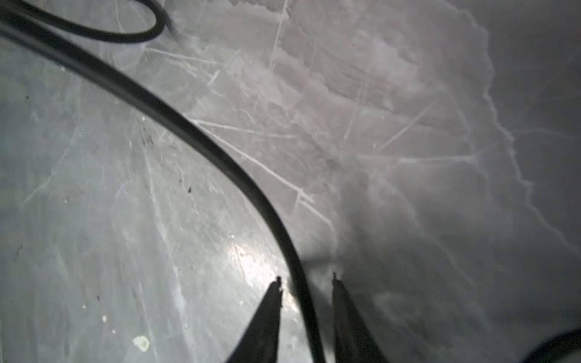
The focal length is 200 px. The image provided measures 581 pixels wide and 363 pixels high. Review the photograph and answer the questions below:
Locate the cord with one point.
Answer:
(188, 125)

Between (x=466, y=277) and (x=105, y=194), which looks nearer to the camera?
(x=466, y=277)

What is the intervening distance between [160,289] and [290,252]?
9.1 centimetres

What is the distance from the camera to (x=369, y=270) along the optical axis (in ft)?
0.306

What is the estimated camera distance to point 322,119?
10.4 centimetres

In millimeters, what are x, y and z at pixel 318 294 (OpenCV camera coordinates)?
(9, 54, 99)

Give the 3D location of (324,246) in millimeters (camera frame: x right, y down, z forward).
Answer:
(12, 32, 100)

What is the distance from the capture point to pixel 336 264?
0.098 m

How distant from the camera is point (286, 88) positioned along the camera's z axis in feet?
0.364

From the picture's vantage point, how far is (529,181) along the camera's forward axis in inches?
3.12

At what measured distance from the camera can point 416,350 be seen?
8.6cm

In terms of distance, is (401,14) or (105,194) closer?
(401,14)

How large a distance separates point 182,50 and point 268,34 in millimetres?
62

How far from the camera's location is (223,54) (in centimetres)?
12.4

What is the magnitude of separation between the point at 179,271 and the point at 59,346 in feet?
0.402

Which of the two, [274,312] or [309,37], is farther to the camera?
[309,37]

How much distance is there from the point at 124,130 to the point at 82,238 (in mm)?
82

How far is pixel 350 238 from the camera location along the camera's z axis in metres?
0.097
